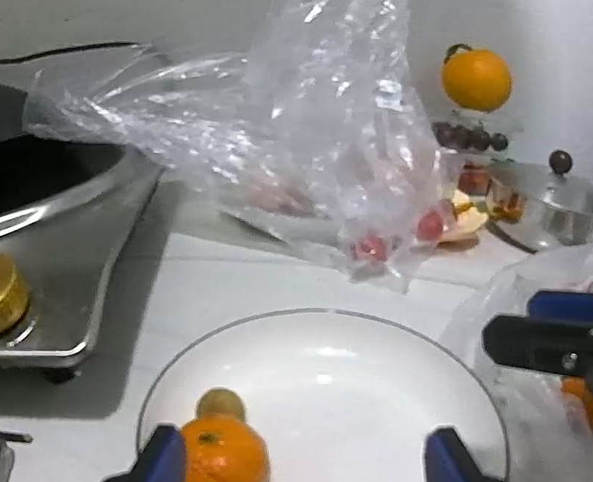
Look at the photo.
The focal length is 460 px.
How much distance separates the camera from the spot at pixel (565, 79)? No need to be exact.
0.69 m.
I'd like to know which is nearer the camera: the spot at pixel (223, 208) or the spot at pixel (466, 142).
The spot at pixel (223, 208).
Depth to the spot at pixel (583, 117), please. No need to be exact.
0.72 m.
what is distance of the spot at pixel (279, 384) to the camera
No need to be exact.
0.25 m.
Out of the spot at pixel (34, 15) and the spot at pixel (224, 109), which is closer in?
The spot at pixel (224, 109).
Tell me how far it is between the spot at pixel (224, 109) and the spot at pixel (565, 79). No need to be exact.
0.63 m.
